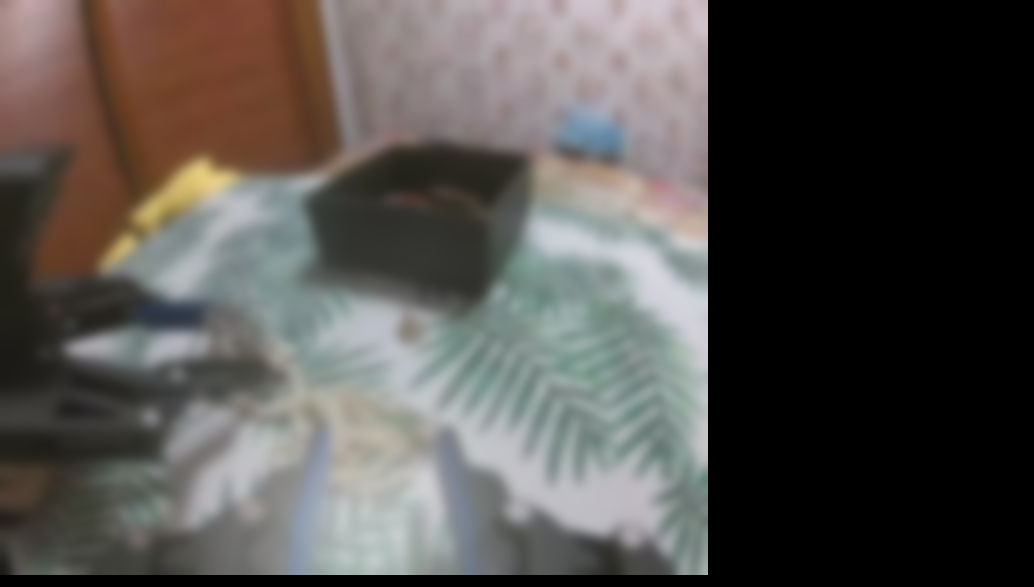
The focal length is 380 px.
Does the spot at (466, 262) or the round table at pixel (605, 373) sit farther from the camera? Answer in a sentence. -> Of the pair the spot at (466, 262) and the round table at pixel (605, 373), the one farther out is the spot at (466, 262).
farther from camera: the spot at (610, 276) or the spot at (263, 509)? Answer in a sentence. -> Of the spot at (610, 276) and the spot at (263, 509), the one with the larger depth is the spot at (610, 276).
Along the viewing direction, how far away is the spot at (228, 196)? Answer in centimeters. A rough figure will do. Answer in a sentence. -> From where the picture was taken, the spot at (228, 196) is about 49 cm away.
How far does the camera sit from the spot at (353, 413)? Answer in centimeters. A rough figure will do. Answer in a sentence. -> The spot at (353, 413) appears at a camera distance of 17 cm.
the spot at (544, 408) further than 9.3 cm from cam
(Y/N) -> Y
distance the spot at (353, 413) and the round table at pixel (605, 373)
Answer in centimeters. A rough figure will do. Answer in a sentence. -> The estimated distance from the round table at pixel (605, 373) to the spot at (353, 413) is 13 cm.
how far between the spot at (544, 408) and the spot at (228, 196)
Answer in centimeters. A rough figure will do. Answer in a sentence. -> The spot at (544, 408) and the spot at (228, 196) are 46 cm apart.
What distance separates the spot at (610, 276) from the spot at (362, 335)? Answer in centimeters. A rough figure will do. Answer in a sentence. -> The Euclidean distance from the spot at (610, 276) to the spot at (362, 335) measures 17 cm.
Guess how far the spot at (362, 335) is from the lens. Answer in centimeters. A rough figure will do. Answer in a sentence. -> The depth at the spot at (362, 335) is 22 cm.
